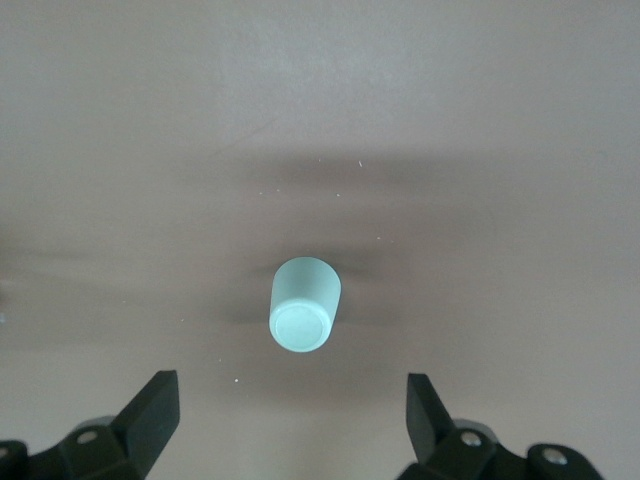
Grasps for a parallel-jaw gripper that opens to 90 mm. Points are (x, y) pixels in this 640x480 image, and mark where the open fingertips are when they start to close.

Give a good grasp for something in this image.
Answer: [[262, 299], [344, 312]]

